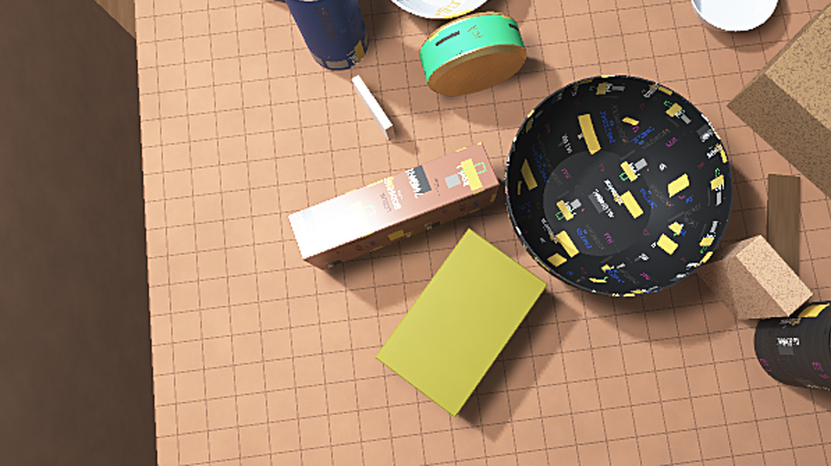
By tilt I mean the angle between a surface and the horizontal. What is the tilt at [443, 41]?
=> 35°
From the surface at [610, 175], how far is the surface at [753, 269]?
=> 14.6 cm
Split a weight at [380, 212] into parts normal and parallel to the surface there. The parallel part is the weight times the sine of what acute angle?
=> 0°
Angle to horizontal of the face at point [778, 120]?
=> 90°
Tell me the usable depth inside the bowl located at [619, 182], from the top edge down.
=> 7.5 cm
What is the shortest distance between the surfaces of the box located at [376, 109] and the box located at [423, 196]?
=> 4.9 cm
